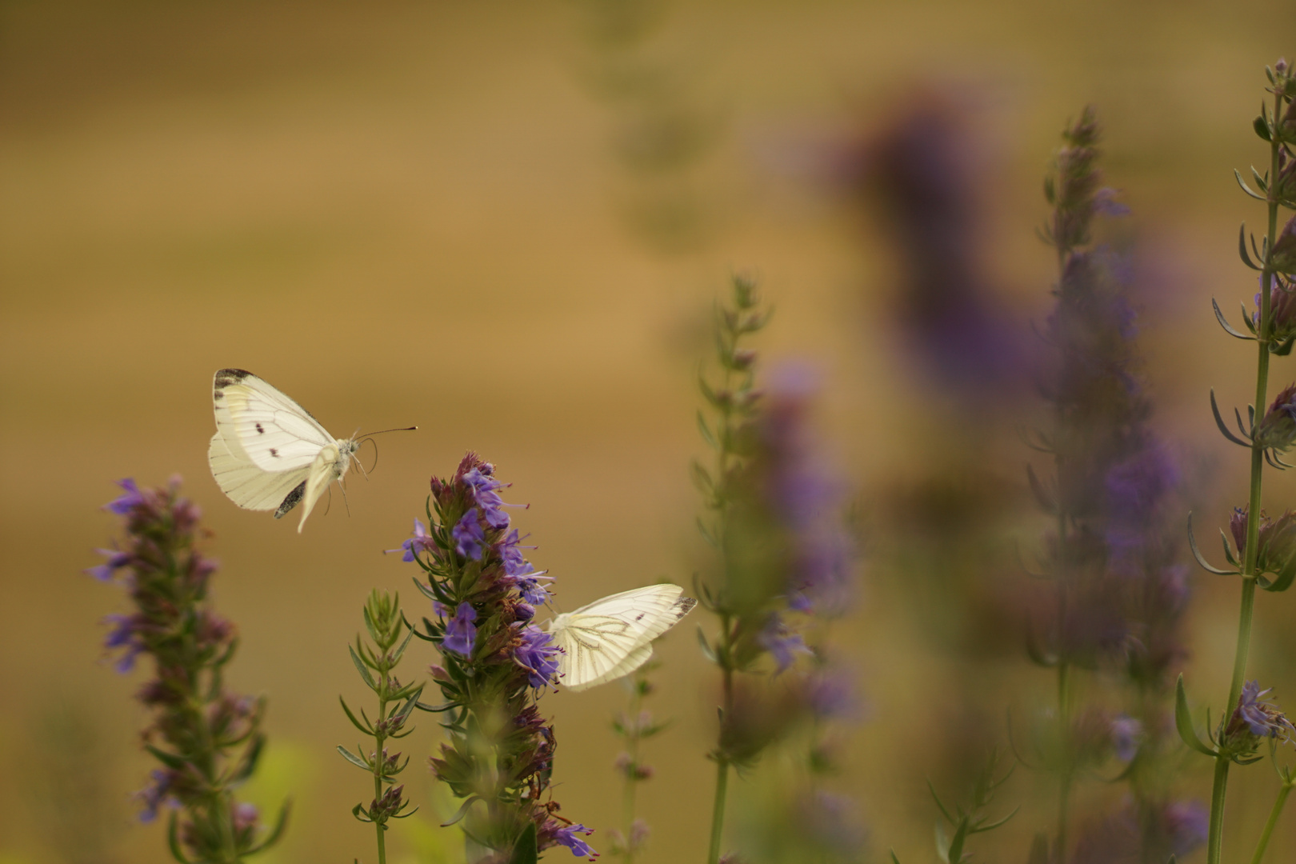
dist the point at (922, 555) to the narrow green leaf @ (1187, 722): 76 millimetres.
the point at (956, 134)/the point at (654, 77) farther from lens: The point at (654, 77).
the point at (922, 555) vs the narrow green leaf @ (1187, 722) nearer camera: The point at (922, 555).
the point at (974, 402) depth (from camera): 250 millimetres.
